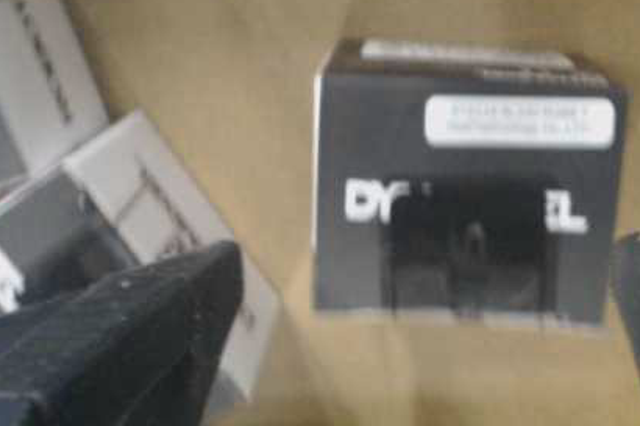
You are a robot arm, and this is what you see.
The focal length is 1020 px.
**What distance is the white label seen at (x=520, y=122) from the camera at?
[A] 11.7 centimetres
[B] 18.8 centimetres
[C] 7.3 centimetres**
[B] 18.8 centimetres

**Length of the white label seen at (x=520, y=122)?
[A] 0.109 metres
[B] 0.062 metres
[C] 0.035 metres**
[C] 0.035 metres

